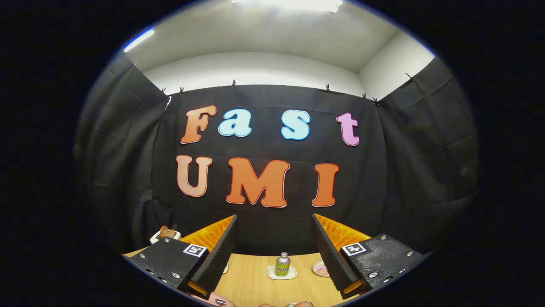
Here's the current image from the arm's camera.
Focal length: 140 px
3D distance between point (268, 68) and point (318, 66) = 75.1 cm
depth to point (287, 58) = 148.2 cm
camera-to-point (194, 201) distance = 74.6 cm
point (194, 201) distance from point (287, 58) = 219.9 cm
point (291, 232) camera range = 72.6 cm
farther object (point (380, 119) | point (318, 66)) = point (318, 66)
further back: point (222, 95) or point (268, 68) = point (268, 68)
